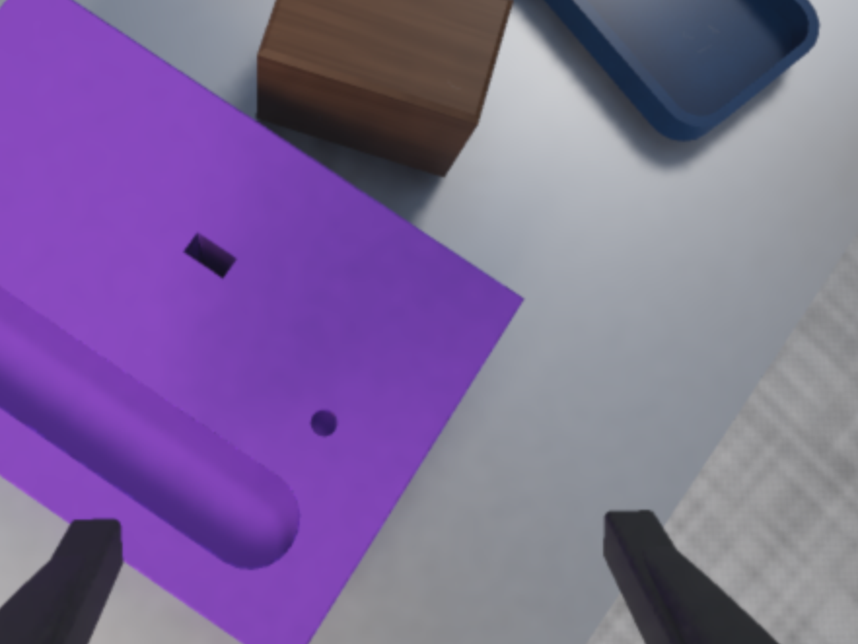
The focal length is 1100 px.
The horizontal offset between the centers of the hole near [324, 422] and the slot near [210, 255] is 1.4 in.
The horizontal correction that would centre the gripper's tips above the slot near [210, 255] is 2.1 in.
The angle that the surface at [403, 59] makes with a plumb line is 90 deg.
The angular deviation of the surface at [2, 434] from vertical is 90 deg.
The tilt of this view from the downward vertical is 12 deg.
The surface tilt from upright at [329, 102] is 0 deg.
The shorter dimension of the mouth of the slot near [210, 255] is 0.2 in.
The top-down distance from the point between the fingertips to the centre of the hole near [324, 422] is 0.7 in.
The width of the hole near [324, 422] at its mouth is 0.2 in.
